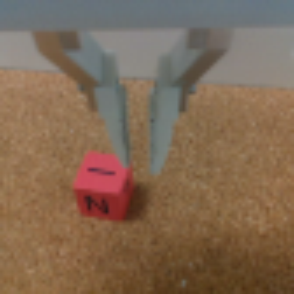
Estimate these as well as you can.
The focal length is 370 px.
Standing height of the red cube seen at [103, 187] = 3.6 centimeters
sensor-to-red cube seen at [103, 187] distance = 25.8 centimeters
